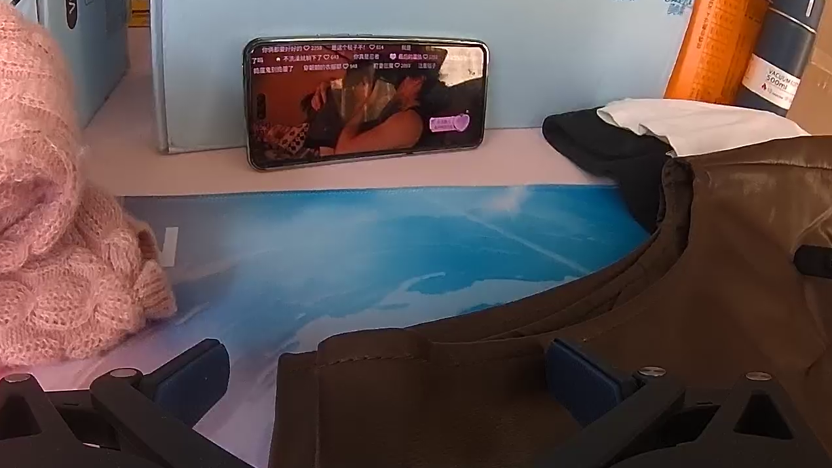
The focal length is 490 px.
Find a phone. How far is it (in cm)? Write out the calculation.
Location: (327, 98)
Edges: (365, 36), (368, 157)
Size in the image = √((368 − 365)² + (157 − 36)²) = 121 px
Physical size ≈ 7.5 cm
Distance from the camera = focal length × physical size ÷ size in the image = 490 × 7.5 ÷ 121 = 30.4 cm
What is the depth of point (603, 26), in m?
0.355
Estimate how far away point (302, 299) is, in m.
0.196
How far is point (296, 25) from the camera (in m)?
0.261
